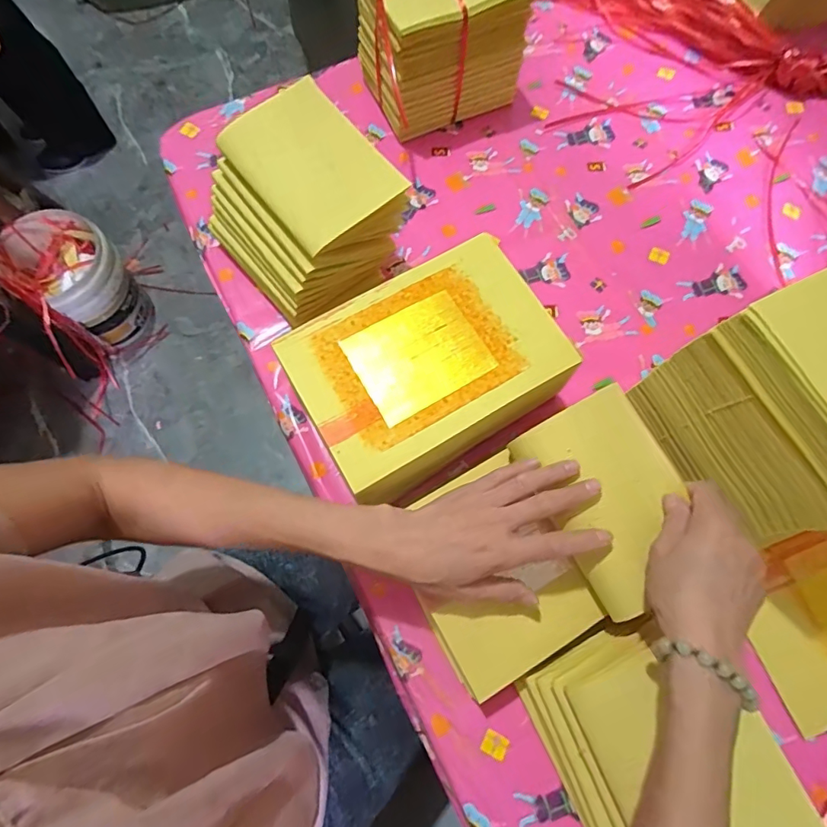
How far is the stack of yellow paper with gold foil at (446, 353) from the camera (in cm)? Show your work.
Opposite edges: (320, 434), (543, 306)
True span ≈ 24.6 cm
Span in the image = √((543 - 320)² + (434 - 306)²) = 257 px
Focal length ≈ 490 px
Distance = focal length · true span / span in the image = 490 · 24.6 / 257 = 46.9 cm
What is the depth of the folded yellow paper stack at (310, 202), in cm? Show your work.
Opposite edges: (232, 120), (377, 285)
True span ≈ 21.6 cm
Span in the image = √((377 - 232)² + (285 - 120)²) = 220 px
Distance = focal length · true span / span in the image = 490 · 21.6 / 220 = 48.1 cm
